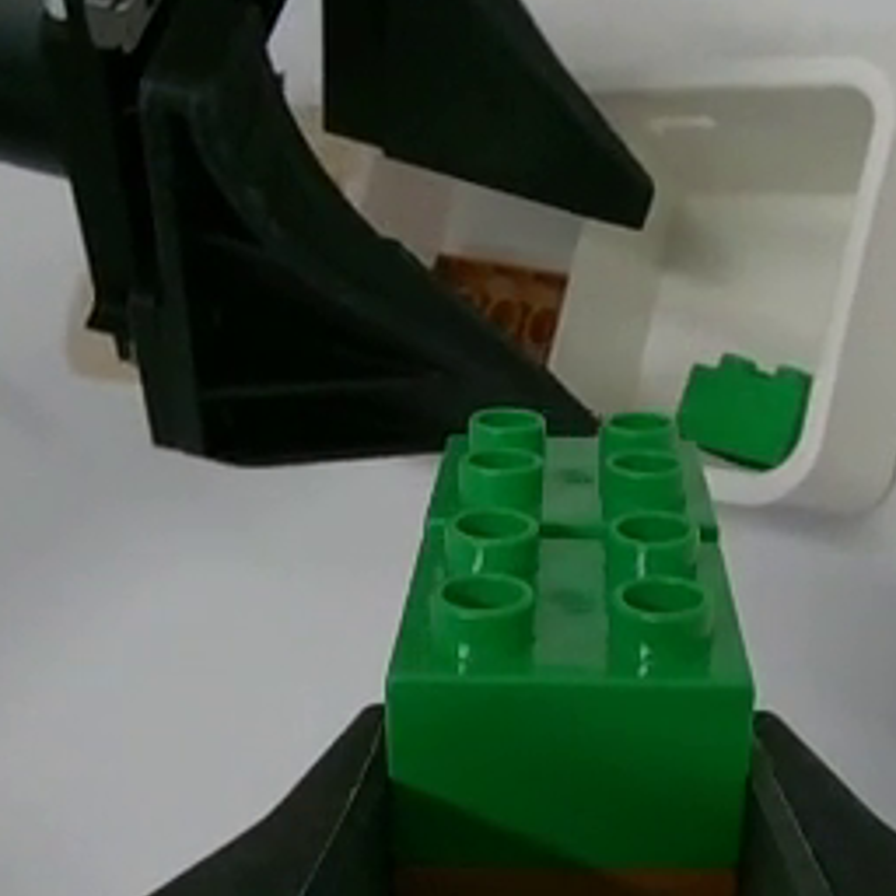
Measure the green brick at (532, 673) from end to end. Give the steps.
Physical size ≈ 3.0 cm
Edges: (390, 673), (750, 673)
Size in pixels = 750 - 390 = 360 px
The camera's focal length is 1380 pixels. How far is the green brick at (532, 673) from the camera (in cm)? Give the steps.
Distance from the camera = focal length × physical size / size in pixels = 1380 × 3.0 / 360 = 11.5 cm
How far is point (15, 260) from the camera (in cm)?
58.8
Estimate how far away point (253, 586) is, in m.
0.460
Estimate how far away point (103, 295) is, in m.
0.249
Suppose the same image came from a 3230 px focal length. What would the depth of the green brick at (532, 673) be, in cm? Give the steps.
Distance from the camera = focal length × physical size / size in pixels = 3230 × 3.0 / 360 = 26.9 cm
